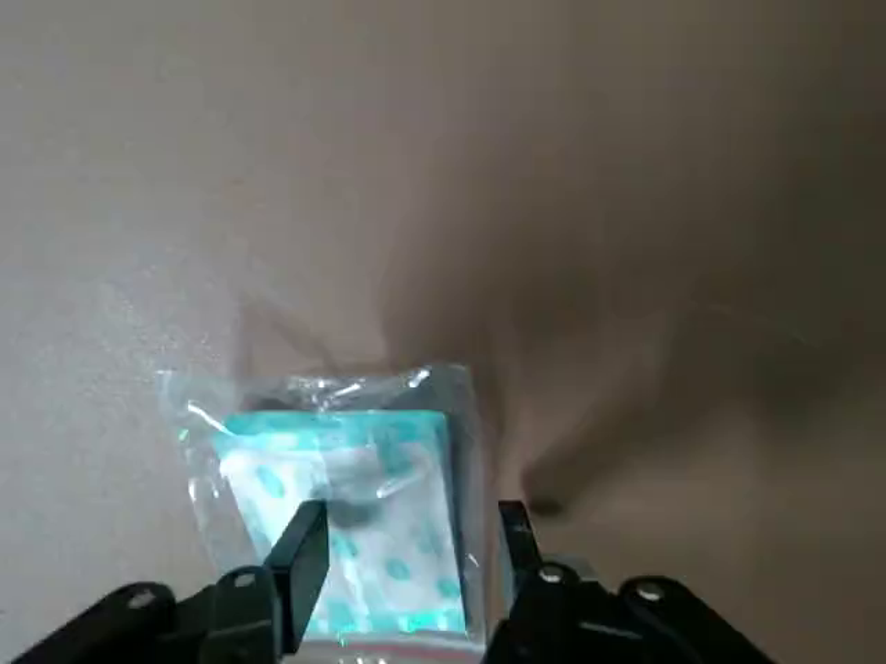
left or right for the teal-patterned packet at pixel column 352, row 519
left

